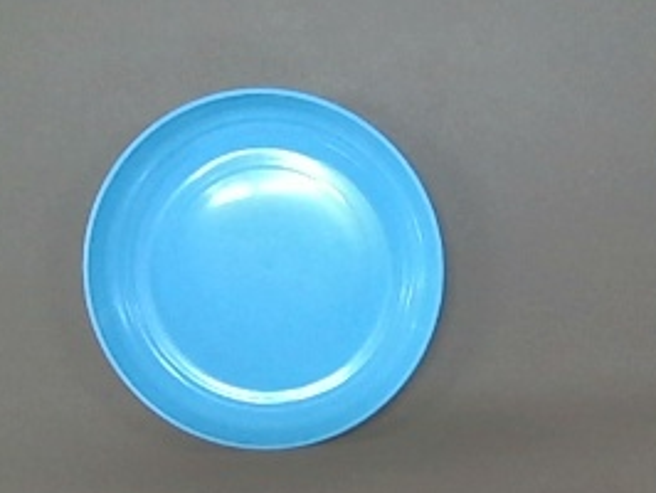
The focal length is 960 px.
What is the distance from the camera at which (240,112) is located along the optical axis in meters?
0.532

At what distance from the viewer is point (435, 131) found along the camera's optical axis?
541mm

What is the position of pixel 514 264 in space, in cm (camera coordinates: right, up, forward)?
(10.5, -1.1, 54.1)

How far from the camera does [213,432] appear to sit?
53.0 cm

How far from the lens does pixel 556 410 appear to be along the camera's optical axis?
1.776ft

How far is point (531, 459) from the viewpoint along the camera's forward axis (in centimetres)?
54.3

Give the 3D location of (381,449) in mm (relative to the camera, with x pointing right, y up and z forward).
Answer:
(31, -119, 547)

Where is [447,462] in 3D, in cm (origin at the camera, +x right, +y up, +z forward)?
(6.9, -12.6, 54.5)

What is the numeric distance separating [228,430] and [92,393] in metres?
0.087

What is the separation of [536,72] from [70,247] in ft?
0.921

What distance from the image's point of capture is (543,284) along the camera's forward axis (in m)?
0.540

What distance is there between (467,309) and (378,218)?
7.3 centimetres

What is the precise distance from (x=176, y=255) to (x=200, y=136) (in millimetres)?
67

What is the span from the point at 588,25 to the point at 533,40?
0.100ft

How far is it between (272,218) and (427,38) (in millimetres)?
131

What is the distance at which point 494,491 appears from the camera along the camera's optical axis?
545 mm

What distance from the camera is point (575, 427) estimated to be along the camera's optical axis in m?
0.541

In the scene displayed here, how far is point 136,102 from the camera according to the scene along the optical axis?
54.9 centimetres
